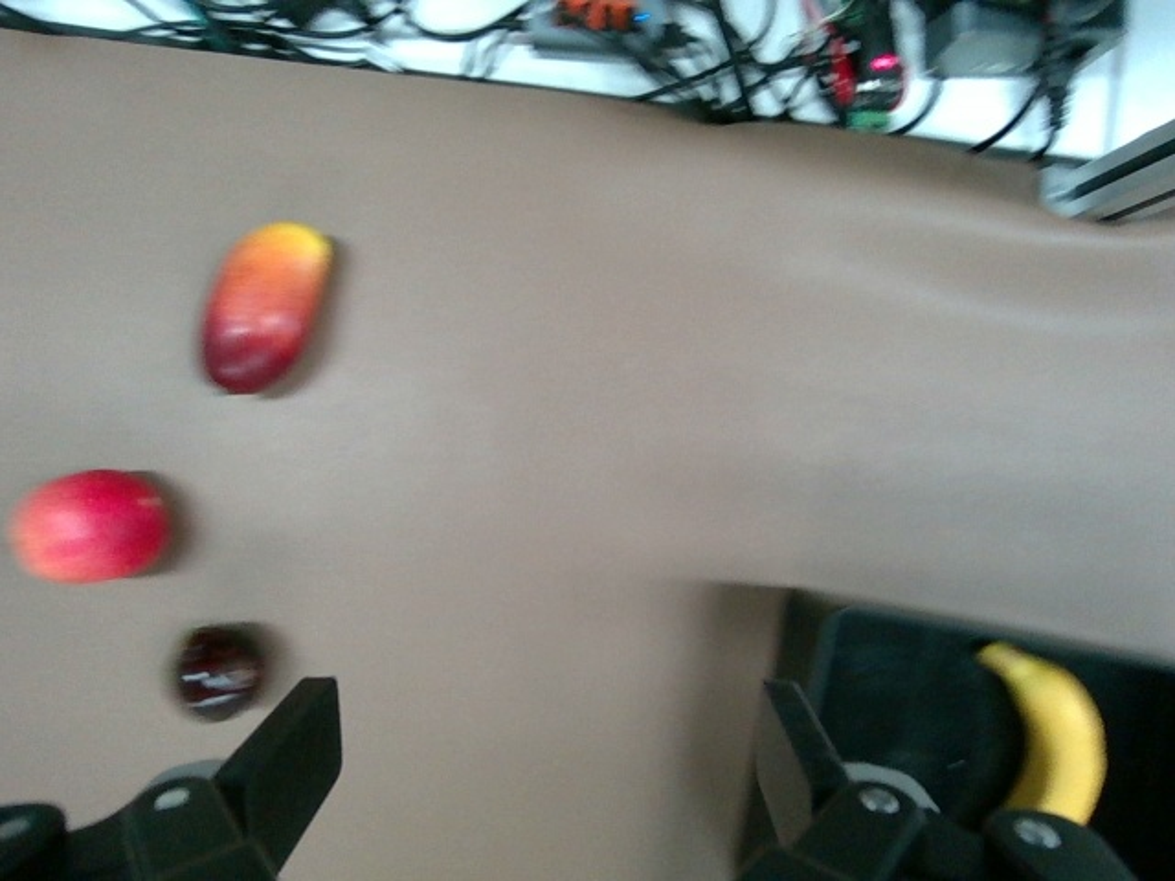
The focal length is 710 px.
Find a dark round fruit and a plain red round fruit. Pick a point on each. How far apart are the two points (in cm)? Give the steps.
Dark round fruit: pixel (221, 669), depth: about 45.7 cm
Plain red round fruit: pixel (89, 524), depth: about 43.6 cm
Offset in the image plane: about 12.0 cm
Depth offset = 45.7 - 43.6 = 2.1 cm
Straight-line distance = sqrt(offset in the image plane^2 + depth offset^2) = sqrt(12.0^2 + 2.1^2) = 12.2 cm
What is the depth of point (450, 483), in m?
0.509
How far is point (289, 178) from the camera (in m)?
0.503
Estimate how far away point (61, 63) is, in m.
0.495
